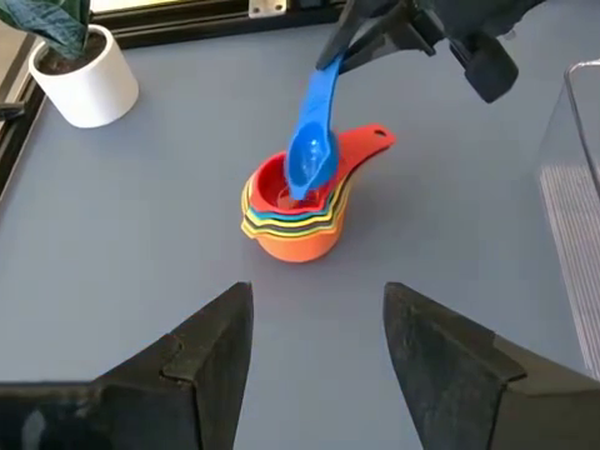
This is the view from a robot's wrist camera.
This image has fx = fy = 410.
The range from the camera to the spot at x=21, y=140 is 46.7 centimetres.
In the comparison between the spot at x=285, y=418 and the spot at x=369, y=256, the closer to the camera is the spot at x=285, y=418.
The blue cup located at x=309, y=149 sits 30.2 centimetres from the camera.
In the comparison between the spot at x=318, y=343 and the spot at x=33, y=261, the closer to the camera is the spot at x=318, y=343.
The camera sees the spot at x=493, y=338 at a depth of 7.4 centimetres.
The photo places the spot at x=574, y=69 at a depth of 31.2 centimetres.
